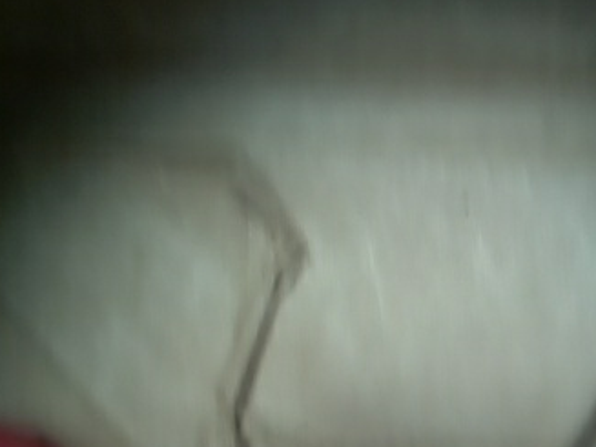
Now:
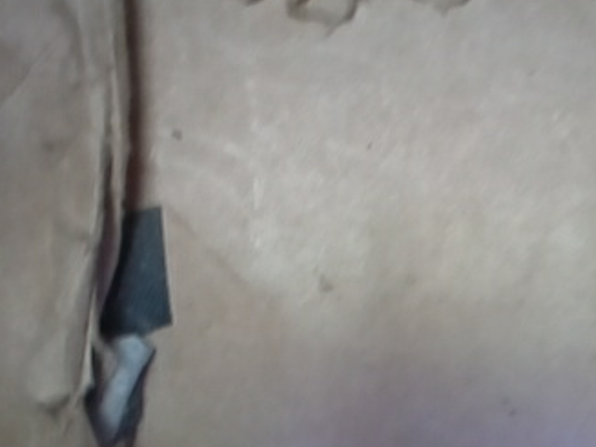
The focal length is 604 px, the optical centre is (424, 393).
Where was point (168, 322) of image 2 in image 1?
out of view
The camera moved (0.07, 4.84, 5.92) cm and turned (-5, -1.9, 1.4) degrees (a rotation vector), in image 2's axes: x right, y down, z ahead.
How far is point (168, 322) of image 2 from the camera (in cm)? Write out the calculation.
Match in image 1: out of view, so can't triangulate
Depth by eye ~ 6.9 cm
